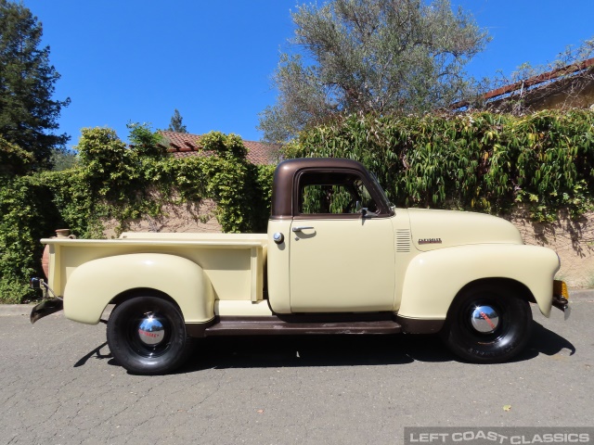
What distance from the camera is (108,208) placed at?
637 cm

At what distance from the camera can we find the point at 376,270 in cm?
342

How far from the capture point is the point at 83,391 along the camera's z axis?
10.6 ft

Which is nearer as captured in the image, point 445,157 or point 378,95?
point 445,157

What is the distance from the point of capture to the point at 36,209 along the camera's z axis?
5816mm

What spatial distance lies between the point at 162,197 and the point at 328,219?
397 centimetres

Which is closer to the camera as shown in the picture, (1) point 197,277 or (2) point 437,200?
(1) point 197,277

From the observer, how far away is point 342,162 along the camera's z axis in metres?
3.60

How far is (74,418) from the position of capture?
9.27 ft

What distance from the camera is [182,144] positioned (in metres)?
21.6

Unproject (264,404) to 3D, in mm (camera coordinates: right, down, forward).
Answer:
(-259, 1436, 2963)

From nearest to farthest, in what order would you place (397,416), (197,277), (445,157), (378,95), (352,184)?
(397,416) < (197,277) < (352,184) < (445,157) < (378,95)

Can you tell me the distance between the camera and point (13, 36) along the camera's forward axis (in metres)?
26.0

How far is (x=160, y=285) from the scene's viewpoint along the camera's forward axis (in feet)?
10.9

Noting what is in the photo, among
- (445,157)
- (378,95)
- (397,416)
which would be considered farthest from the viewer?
(378,95)

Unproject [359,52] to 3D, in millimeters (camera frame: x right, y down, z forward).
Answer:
(1707, -4640, 10250)

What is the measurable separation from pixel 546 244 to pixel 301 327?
483 cm

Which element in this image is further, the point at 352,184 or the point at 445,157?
the point at 445,157

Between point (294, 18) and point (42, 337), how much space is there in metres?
10.2

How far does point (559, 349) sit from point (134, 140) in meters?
6.63

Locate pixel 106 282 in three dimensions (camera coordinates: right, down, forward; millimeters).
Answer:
(-1699, 533, 3352)

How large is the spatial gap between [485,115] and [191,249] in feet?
16.5

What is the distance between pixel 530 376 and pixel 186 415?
292 centimetres
